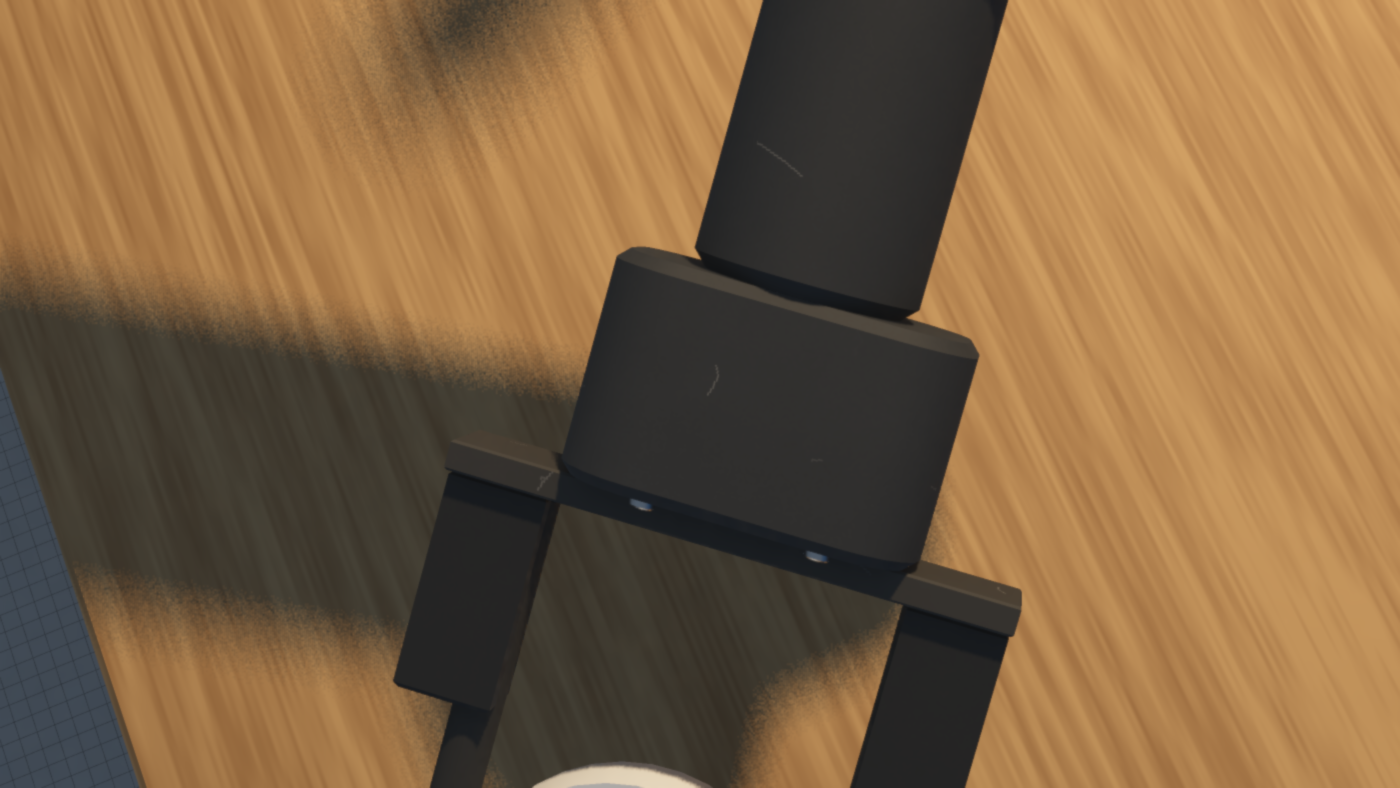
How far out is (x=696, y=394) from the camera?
1.489 ft

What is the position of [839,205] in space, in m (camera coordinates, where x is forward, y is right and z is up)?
(0.448, 0.025, 0.034)

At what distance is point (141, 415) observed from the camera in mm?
622

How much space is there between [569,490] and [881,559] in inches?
2.39

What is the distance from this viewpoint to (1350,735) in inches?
22.84

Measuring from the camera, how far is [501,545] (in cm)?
47.4

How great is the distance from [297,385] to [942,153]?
225 mm

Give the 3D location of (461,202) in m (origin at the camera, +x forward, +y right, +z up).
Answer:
(0.636, -0.061, 0.049)

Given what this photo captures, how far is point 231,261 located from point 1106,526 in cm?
23.0

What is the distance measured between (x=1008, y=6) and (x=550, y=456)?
0.226 metres

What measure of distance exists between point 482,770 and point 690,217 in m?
0.193

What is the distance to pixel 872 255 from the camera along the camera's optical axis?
17.76 inches

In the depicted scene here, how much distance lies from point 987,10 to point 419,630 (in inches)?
6.25

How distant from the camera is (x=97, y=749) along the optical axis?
1.520 metres

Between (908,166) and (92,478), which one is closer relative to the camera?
(908,166)

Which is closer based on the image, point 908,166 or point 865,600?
point 908,166

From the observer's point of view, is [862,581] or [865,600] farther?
[865,600]

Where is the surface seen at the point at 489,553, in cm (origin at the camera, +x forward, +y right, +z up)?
(47.4, -4.0, -3.0)

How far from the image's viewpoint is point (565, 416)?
61.6cm

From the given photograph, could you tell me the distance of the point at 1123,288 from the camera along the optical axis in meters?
0.619

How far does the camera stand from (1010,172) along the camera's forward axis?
24.84 inches
